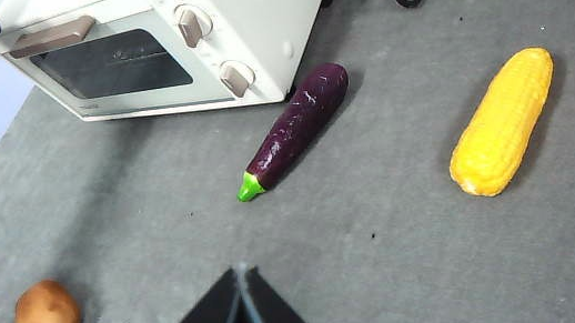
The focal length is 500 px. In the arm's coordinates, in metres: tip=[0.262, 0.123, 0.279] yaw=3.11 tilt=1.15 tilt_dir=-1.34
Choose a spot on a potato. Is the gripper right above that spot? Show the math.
Potato: pixel (49, 319)
Where the gripper would land: below the picture
Error right in the picture ≈ -0.354 m
Error up in the picture ≈ 0.161 m
Picture right, in the arm's axes = (cos(yaw), sin(yaw)) = (cos(3.11), sin(3.11)) = (-1.000, 0.032)
Picture up, in the arm's axes = (-sin(yaw), cos(yaw)) = (-0.032, -1.000)
Move = error right × picture right + error up × picture up = -0.354 × (-1.000, 0.032) + 0.161 × (-0.032, -1.000) = (0.349, -0.172) m
New position = tip + move = (0.262, 0.123) + (0.349, -0.172) = (0.611, -0.049) m
Distance to move = √(0.349² + (-0.172)²) = 0.389 m
Lined up (within 0.02 m)? 0.389 ≥ 0.02, so no
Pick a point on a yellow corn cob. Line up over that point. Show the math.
Yellow corn cob: pixel (503, 120)
Where the gripper would land: below the picture
Error right in the picture ≈ 0.100 m
Error up in the picture ≈ 0.206 m
Picture right, in the arm's axes = (cos(yaw), sin(yaw)) = (cos(3.11), sin(3.11)) = (-1.000, 0.032)
Picture up, in the arm's axes = (-sin(yaw), cos(yaw)) = (-0.032, -1.000)
Move = error right × picture right + error up × picture up = 0.100 × (-1.000, 0.032) + 0.206 × (-0.032, -1.000) = (-0.107, -0.203) m
New position = tip + move = (0.262, 0.123) + (-0.107, -0.203) = (0.155, -0.080) m
Distance to move = √((-0.107)² + (-0.203)²) = 0.229 m
Lined up already (within 0.02 m)? 0.229 ≥ 0.02, so no
